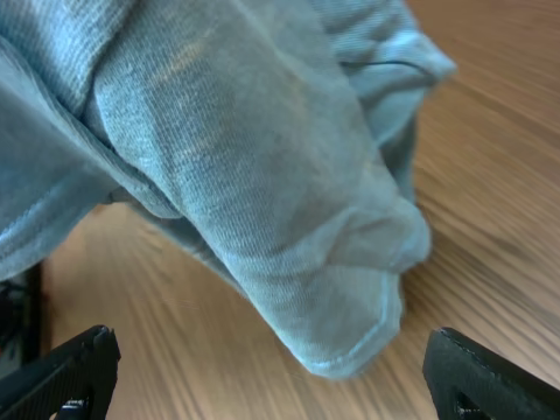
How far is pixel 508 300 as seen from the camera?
0.272m

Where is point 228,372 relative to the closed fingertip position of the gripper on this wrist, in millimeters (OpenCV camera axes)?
(-44, 112, 243)

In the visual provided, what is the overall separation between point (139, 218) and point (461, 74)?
42.5cm

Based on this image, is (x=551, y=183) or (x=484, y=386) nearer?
(x=484, y=386)

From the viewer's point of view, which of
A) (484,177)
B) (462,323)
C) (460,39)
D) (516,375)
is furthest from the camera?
(460,39)

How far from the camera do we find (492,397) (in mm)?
69

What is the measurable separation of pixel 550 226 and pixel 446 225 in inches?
2.80

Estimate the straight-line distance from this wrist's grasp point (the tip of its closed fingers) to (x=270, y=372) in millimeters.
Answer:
249

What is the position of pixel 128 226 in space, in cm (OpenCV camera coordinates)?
(-20.6, 2.3, 51.0)

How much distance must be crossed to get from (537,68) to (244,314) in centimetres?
36.1

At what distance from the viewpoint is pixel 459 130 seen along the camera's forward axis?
1.186ft

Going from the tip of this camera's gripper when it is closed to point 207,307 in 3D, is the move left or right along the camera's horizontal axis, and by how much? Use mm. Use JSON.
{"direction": "left", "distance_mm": 72}

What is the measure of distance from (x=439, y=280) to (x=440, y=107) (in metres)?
0.183

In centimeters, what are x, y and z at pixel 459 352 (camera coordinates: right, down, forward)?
(3.8, 3.0, 8.0)

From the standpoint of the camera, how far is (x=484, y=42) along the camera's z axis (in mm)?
401

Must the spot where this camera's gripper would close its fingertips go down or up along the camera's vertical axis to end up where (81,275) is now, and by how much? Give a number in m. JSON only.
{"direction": "down", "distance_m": 0.055}

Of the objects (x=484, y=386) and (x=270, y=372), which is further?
(x=270, y=372)

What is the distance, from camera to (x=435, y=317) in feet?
0.941

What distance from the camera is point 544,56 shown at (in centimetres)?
36.0

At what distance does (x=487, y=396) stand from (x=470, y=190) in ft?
0.944

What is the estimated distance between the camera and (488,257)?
29.2 centimetres

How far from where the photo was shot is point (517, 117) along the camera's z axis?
1.119 ft

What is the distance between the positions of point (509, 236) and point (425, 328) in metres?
0.096

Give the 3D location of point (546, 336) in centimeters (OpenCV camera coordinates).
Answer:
(17.6, 8.4, 25.2)

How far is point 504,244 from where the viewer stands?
0.958ft

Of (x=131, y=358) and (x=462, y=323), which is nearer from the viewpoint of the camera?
(x=462, y=323)

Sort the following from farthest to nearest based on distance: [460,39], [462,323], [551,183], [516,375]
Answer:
[460,39]
[551,183]
[462,323]
[516,375]
